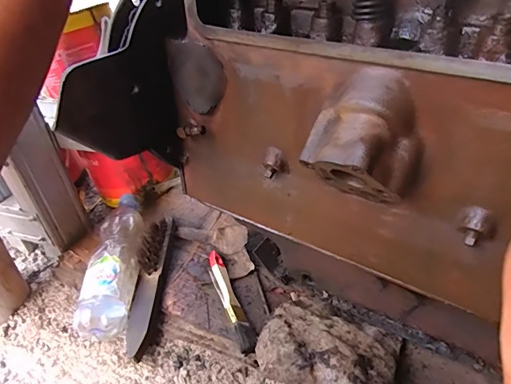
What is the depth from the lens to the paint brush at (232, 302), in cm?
53.9
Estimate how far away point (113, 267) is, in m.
0.558
